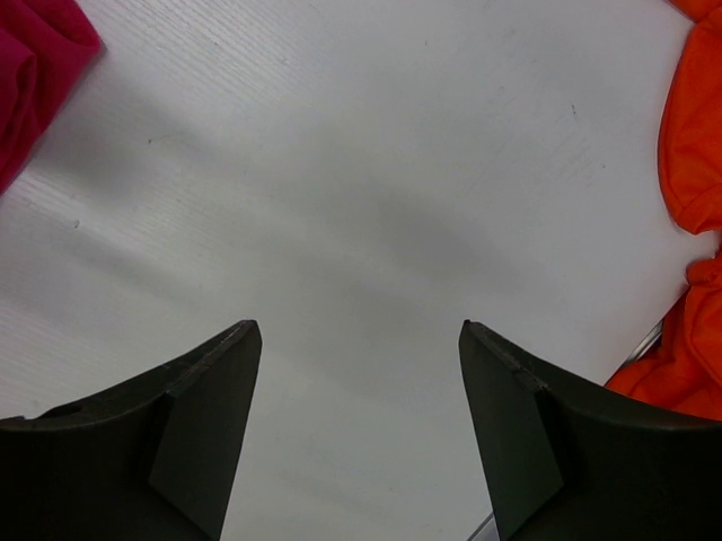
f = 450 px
range offset the spot at (639, 186) behind the spot at (505, 485) (inches):
8.4
range offset the spot at (712, 267) behind the spot at (93, 30) (inches):
3.8
range offset the spot at (255, 516) behind the spot at (163, 436) (inches):
10.9
the spot at (700, 160) camera depth (inches):
12.1
the spot at (700, 160) → the spot at (163, 436) length (inches):
14.7
the spot at (93, 30) distance from the spot at (639, 186) (inches):
14.1
spatial distance the spot at (712, 267) to the spot at (505, 485) (inches):
12.8
